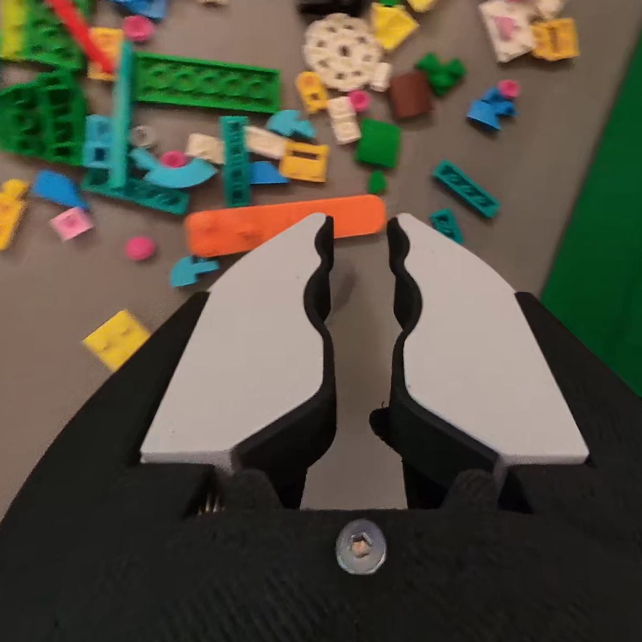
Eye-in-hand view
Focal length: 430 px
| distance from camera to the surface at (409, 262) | 10 cm |
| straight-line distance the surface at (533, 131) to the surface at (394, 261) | 11 cm |
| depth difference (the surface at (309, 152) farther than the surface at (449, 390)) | 8 cm |
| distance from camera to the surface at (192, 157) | 15 cm |
